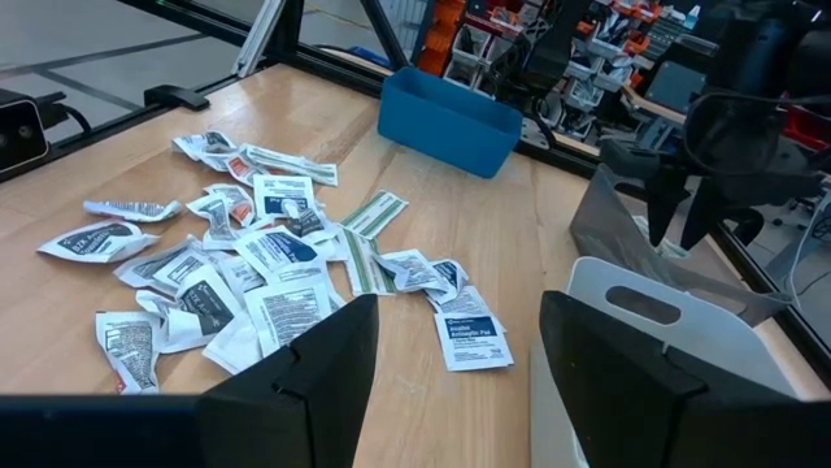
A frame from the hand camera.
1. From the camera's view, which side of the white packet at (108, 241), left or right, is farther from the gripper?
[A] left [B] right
A
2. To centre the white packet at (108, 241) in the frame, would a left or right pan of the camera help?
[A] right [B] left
B
